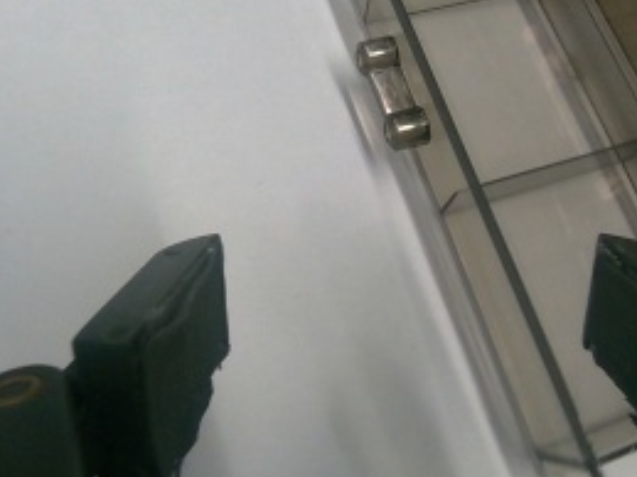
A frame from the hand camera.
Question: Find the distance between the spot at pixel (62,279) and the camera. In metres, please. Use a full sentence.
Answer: The spot at pixel (62,279) has a depth from the camera of 0.150 m.

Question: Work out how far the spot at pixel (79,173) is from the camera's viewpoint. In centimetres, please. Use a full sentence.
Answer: In this image, the depth of the spot at pixel (79,173) is roughly 15.9 cm.

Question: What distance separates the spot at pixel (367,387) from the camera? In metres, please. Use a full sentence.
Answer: Measured from the camera, the spot at pixel (367,387) is 0.147 m away.

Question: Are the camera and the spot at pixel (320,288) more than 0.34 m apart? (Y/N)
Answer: N

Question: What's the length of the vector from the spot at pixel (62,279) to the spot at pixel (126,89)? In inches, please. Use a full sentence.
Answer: The Euclidean distance from the spot at pixel (62,279) to the spot at pixel (126,89) measures 2.4 in.

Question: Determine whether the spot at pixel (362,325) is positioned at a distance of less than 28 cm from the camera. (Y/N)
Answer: Y

